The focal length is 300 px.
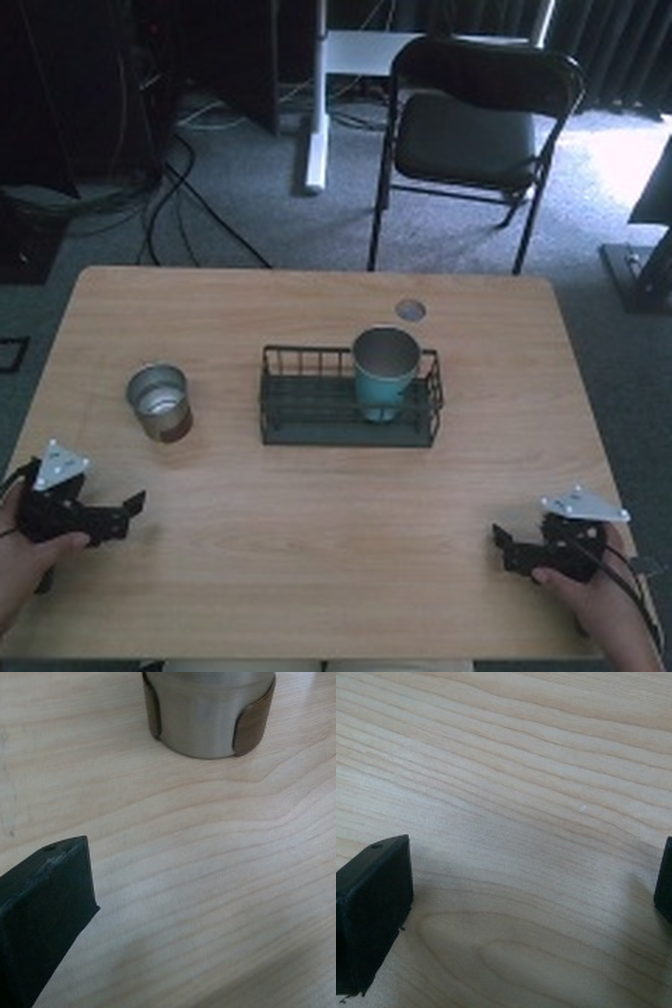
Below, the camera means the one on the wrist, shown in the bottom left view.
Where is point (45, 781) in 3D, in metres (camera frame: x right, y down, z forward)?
(-0.063, -0.030, 0.167)

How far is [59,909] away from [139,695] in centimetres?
16.7

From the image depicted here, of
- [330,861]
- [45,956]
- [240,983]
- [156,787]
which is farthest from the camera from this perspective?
[156,787]

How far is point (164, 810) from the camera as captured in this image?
0.154 m

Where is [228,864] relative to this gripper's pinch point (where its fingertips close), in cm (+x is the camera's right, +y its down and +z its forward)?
(0.3, 0.4, 2.5)

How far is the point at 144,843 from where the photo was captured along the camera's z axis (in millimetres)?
145

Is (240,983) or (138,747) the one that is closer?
(240,983)

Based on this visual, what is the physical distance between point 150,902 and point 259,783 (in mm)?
85

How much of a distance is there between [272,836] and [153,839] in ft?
0.187

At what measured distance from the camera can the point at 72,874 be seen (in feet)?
0.266

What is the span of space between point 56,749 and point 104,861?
78mm

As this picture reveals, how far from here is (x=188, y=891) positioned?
132 millimetres

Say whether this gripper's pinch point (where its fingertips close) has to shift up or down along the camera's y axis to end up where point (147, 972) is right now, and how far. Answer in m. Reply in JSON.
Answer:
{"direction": "down", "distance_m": 0.042}

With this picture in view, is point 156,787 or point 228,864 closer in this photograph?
point 228,864

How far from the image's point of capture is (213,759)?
16.8cm

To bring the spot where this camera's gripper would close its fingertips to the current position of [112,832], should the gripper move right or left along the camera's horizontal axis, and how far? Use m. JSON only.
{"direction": "left", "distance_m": 0.051}

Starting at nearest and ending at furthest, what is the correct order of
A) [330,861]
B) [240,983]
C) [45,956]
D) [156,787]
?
[45,956]
[240,983]
[330,861]
[156,787]

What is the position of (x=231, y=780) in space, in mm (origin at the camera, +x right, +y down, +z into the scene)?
(35, -32, 161)

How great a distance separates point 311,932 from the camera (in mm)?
118

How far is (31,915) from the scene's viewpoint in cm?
6.8

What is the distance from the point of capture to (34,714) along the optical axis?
0.195 metres

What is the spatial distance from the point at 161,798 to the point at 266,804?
0.177 feet

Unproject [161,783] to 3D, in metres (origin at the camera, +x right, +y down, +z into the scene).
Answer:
(-0.003, -0.030, 0.162)

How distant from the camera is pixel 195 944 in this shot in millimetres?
120

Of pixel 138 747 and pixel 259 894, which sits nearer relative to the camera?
pixel 259 894

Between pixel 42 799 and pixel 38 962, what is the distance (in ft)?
0.355

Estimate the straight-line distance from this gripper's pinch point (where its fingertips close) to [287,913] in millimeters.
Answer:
37
